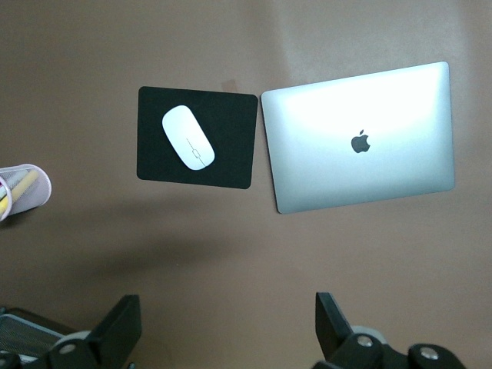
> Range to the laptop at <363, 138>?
Looks like 49.6 centimetres.
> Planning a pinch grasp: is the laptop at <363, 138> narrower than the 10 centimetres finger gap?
no
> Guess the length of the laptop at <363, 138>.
It's about 30.2 centimetres long.
